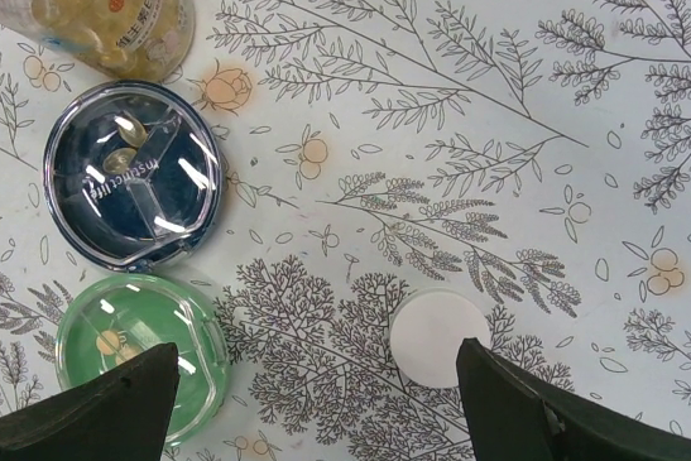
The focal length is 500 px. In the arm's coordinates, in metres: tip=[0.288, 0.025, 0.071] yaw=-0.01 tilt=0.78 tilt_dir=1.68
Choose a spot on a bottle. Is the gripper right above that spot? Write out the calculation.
Bottle: pixel (129, 29)
Going straight down, the gripper lands at: (337, 322)
Gap right in the image ≈ -0.066 m
Gap up in the image ≈ 0.104 m
Image right, in the arm's axes = (cos(yaw), sin(yaw)) = (cos(-0.01), sin(-0.01)) = (1.000, -0.010)
Image up, in the arm's axes = (-sin(yaw), cos(yaw)) = (0.010, 1.000)
Move = gap right × image right + gap up × image up = -0.066 × (1.000, -0.010) + 0.104 × (0.010, 1.000) = (-0.065, 0.105) m
Goal = tip + move = (0.288, 0.025) + (-0.065, 0.105) = (0.223, 0.130) m
Length of the move = √((-0.065)² + 0.105²) = 0.123 m
Lined up (within 0.02 m)? 0.123 ≥ 0.02, so no
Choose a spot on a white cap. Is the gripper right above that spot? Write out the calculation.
White cap: pixel (432, 322)
Going straight down, the gripper lands at: (337, 322)
Gap right in the image ≈ 0.038 m
Gap up in the image ≈ 0.002 m
Image right, in the arm's axes = (cos(yaw), sin(yaw)) = (cos(-0.01), sin(-0.01)) = (1.000, -0.010)
Image up, in the arm's axes = (-sin(yaw), cos(yaw)) = (0.010, 1.000)
Move = gap right × image right + gap up × image up = 0.038 × (1.000, -0.010) + 0.002 × (0.010, 1.000) = (0.038, 0.002) m
Goal = tip + move = (0.288, 0.025) + (0.038, 0.002) = (0.326, 0.027) m
Length of the move = √(0.038² + 0.002²) = 0.038 m
Lined up (within 0.02 m)? 0.038 ≥ 0.02, so no
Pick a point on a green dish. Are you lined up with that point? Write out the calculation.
Green dish: pixel (129, 313)
Going straight down, the gripper lands at: (337, 322)
Gap right in the image ≈ -0.087 m
Gap up in the image ≈ 0.003 m
Image right, in the arm's axes = (cos(yaw), sin(yaw)) = (cos(-0.01), sin(-0.01)) = (1.000, -0.010)
Image up, in the arm's axes = (-sin(yaw), cos(yaw)) = (0.010, 1.000)
Move = gap right × image right + gap up × image up = -0.087 × (1.000, -0.010) + 0.003 × (0.010, 1.000) = (-0.087, 0.004) m
Goal = tip + move = (0.288, 0.025) + (-0.087, 0.004) = (0.201, 0.029) m
Length of the move = √((-0.087)² + 0.004²) = 0.087 m
Lined up (within 0.02 m)? 0.087 ≥ 0.02, so no
